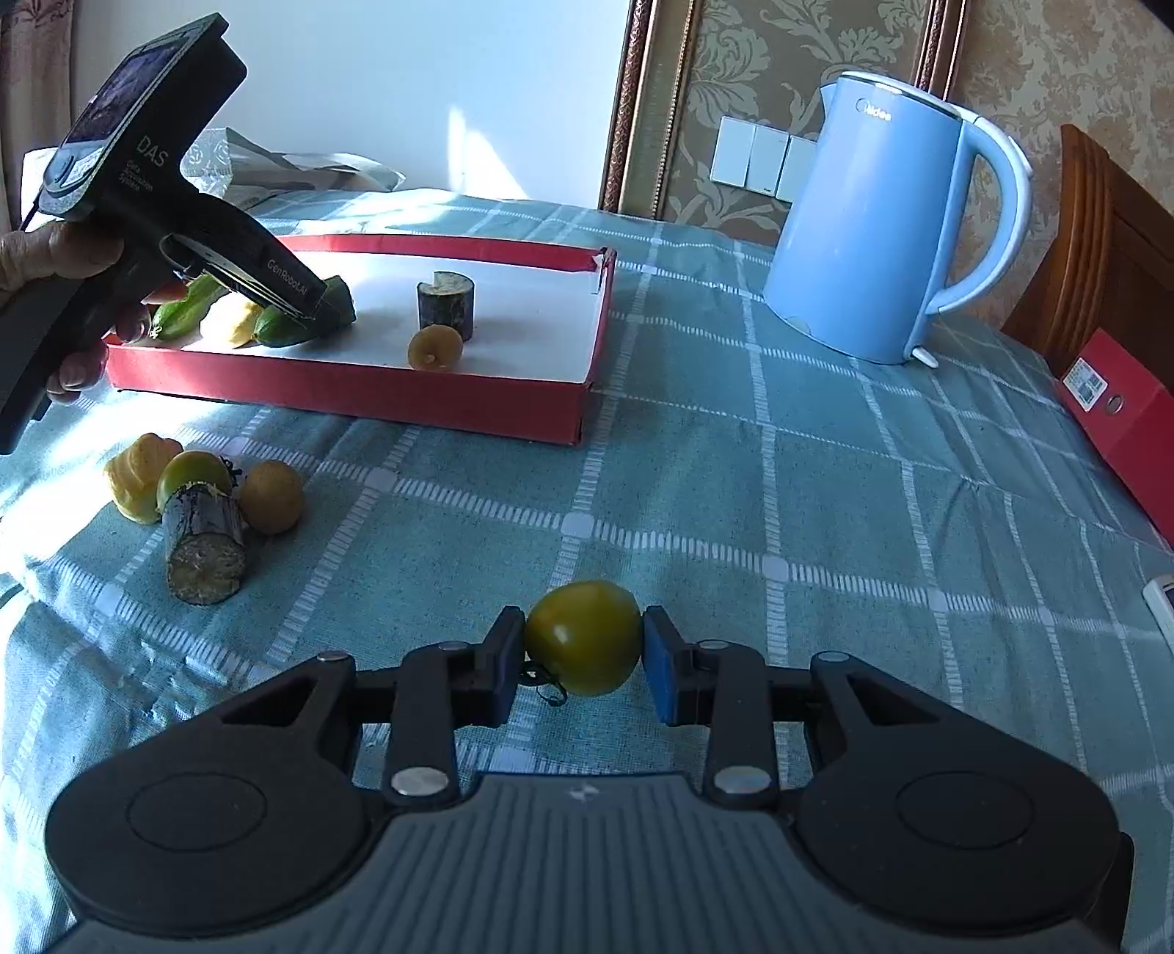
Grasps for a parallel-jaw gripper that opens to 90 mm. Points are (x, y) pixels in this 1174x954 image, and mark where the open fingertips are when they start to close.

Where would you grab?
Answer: [[155, 561], [318, 471]]

